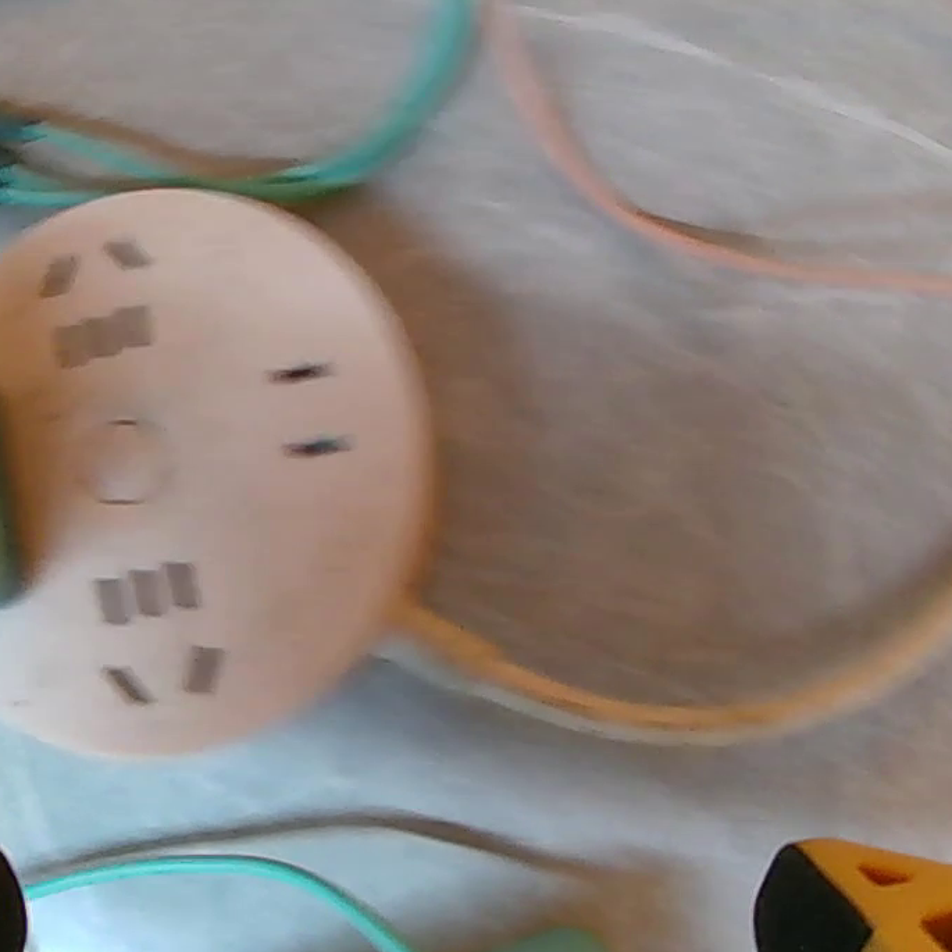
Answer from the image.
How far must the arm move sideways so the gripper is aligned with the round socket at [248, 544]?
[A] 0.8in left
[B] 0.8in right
[A] 0.8in left
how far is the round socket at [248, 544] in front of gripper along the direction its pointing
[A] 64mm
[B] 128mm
[A] 64mm
